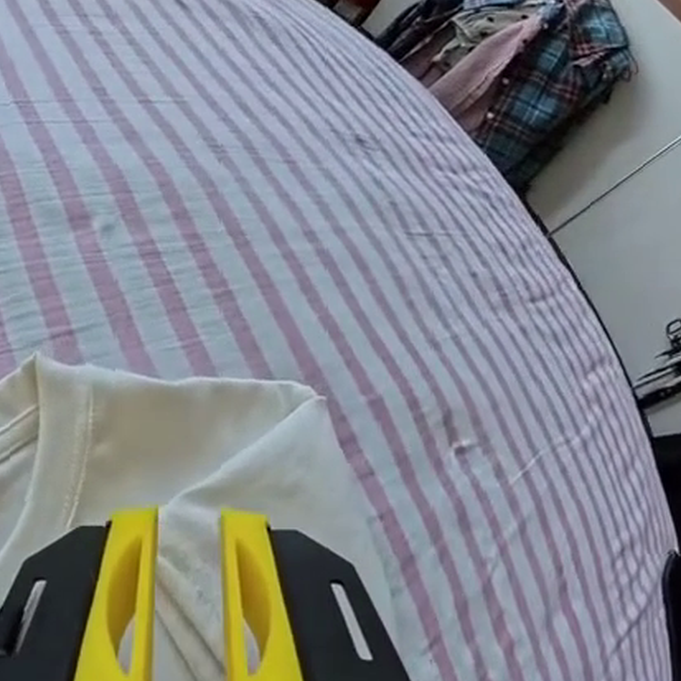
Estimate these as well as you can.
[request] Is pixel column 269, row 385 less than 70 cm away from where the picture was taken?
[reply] Yes.
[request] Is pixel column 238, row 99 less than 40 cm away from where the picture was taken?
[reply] No.
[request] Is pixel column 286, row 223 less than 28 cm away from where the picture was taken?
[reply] No.
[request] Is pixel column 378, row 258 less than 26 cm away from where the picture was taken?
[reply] No.
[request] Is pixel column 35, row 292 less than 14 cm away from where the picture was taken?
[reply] No.
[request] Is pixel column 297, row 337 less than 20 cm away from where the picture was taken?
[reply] No.
